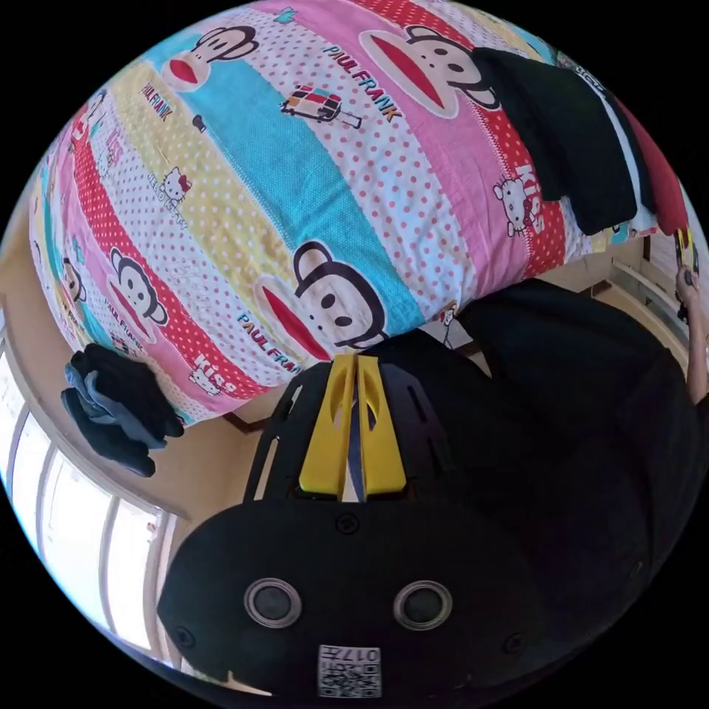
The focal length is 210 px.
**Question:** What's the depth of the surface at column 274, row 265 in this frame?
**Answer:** It's about 25.8 centimetres away.

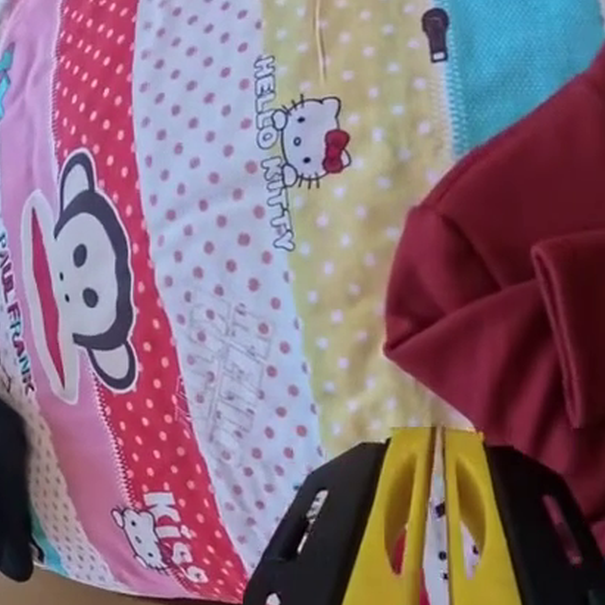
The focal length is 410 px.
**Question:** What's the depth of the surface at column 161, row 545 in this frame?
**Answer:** It's about 36.8 centimetres away.

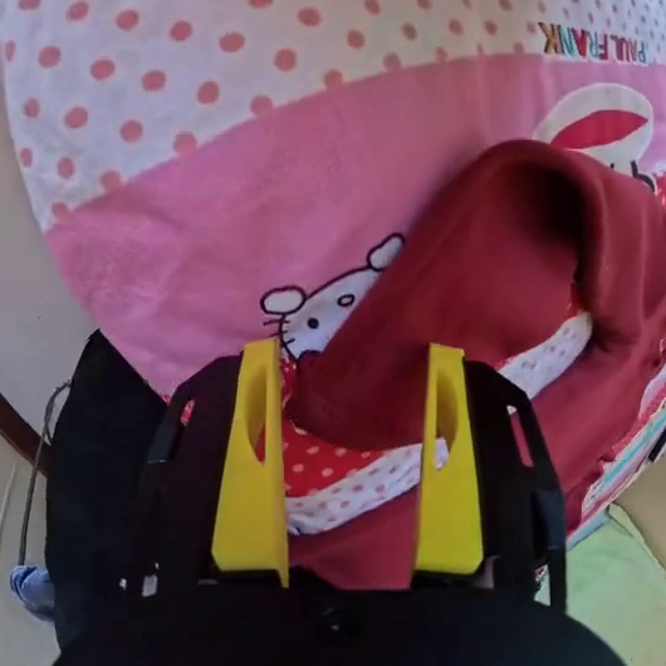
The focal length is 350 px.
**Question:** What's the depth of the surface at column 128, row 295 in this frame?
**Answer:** It's about 15.4 centimetres away.

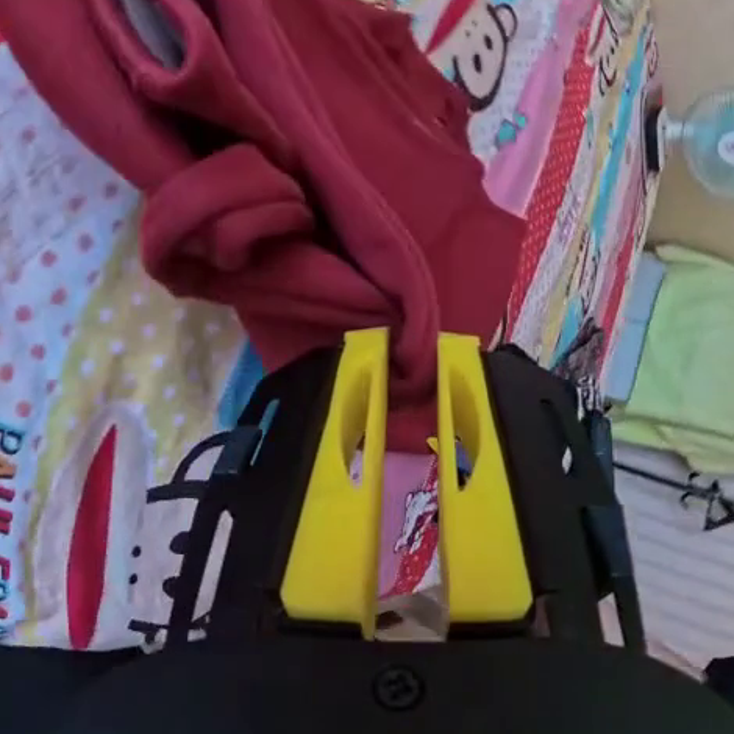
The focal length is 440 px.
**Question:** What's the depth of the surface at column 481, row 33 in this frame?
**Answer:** It's about 39.6 centimetres away.

